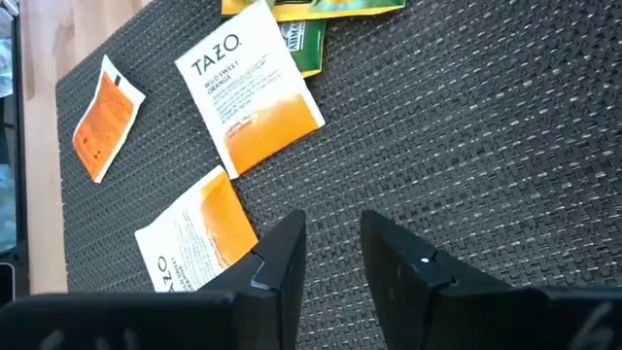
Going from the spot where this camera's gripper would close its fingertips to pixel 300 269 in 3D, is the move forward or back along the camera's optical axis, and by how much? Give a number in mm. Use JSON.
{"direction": "back", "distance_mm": 21}

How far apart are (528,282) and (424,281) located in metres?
0.08

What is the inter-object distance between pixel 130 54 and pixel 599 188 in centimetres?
29.8

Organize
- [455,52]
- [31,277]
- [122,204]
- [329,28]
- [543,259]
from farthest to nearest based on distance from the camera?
[31,277] → [122,204] → [329,28] → [455,52] → [543,259]

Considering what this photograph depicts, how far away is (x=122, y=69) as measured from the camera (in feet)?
0.83

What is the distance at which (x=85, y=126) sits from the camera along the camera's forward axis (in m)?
0.26

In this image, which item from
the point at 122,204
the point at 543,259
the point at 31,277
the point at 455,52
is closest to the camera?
the point at 543,259

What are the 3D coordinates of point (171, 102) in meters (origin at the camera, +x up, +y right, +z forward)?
(0.050, -0.095, 0.220)

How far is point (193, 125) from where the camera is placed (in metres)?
0.21

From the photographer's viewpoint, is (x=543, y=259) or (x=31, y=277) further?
(x=31, y=277)

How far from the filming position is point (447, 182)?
13.4 cm

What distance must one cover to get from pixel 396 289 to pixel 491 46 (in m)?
0.11

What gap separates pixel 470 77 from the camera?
0.14 meters

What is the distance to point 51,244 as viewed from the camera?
264mm

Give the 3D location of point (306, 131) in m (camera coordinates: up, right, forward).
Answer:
(0.022, -0.001, 0.165)

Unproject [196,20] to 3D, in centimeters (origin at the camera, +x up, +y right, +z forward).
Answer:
(10.7, -7.8, 22.0)

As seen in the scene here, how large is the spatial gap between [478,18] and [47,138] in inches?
13.99

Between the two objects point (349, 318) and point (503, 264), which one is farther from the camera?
point (349, 318)

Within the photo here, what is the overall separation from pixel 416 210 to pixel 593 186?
62 millimetres

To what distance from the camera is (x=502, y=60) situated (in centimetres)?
13.1

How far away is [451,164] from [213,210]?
0.421ft

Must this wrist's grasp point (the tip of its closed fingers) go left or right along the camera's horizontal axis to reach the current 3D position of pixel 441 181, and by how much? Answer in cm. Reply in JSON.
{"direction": "right", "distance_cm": 4.6}

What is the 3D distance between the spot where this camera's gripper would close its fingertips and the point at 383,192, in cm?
4.4

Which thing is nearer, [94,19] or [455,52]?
[455,52]

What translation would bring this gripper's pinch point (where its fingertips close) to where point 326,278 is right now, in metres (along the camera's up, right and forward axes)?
(-0.031, -0.002, 0.043)

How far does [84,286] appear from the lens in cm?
23.5

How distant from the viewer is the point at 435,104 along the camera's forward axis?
0.14 m
